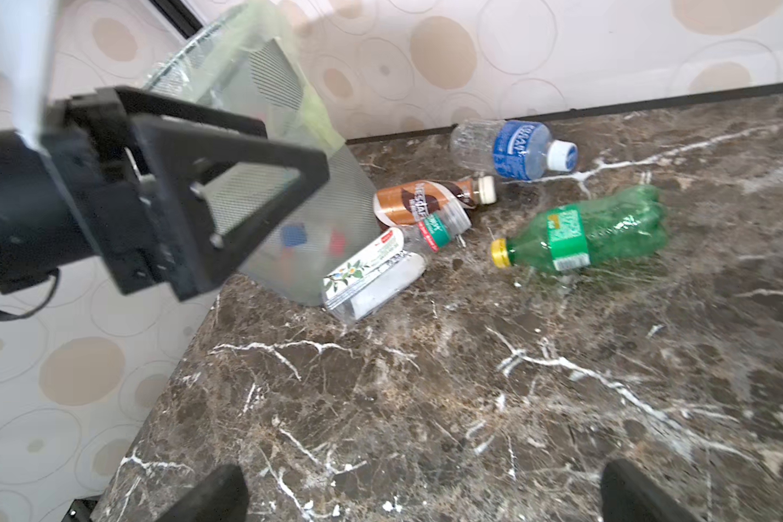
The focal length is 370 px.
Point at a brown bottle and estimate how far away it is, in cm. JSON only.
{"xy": [407, 202], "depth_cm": 48.3}
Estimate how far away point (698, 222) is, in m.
0.355
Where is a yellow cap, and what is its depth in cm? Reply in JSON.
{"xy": [498, 248], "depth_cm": 39.4}
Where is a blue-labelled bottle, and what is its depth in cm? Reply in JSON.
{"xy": [513, 149], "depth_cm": 43.5}
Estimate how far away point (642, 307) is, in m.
0.341
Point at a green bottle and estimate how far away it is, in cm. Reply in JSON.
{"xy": [579, 234], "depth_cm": 34.4}
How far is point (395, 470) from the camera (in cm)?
37.6
